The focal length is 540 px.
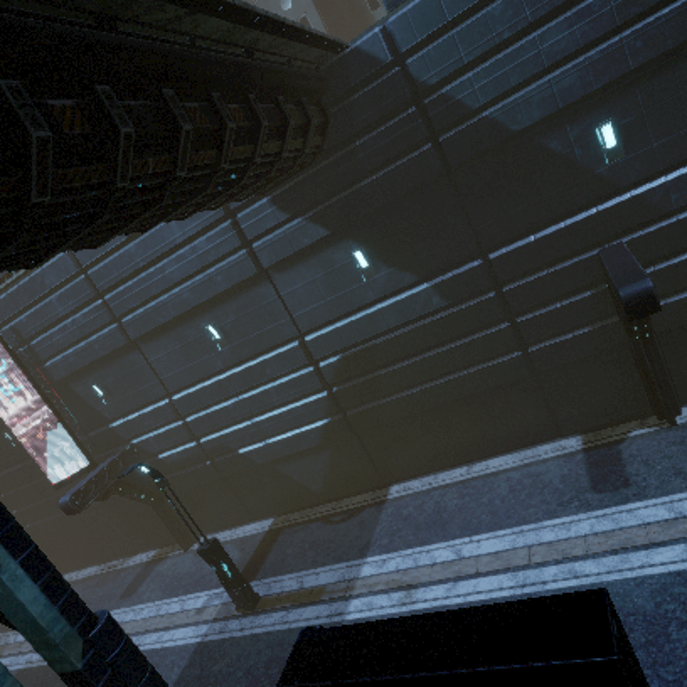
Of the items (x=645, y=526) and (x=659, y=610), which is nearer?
(x=659, y=610)

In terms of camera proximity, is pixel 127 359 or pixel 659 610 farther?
pixel 127 359

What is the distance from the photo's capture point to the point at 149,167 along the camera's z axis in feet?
24.3

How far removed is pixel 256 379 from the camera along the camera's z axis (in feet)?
59.1

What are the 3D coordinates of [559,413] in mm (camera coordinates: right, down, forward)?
(6310, 2102, 15662)

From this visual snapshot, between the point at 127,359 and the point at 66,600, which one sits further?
the point at 127,359

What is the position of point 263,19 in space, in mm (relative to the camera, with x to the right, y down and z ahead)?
(-1387, -5509, 9889)

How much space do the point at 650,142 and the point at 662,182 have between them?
94 cm

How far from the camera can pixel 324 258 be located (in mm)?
16027

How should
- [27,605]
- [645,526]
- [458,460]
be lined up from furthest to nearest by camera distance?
[458,460], [645,526], [27,605]

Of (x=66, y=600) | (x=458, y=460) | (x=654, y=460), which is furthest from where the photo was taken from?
(x=458, y=460)

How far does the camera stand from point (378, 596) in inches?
522

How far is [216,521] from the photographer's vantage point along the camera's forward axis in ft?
70.3

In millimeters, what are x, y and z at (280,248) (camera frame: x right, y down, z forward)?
(-1858, -2693, 16072)

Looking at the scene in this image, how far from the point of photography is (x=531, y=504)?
13.7 metres

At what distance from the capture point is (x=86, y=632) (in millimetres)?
4294

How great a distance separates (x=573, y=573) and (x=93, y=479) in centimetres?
1582

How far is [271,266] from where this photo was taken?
16.4m

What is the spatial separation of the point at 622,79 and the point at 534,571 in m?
11.0

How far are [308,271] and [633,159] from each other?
8.68 m

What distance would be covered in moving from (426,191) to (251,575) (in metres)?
13.0

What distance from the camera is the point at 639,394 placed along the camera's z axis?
14.8 meters

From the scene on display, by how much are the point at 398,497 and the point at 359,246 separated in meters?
8.04
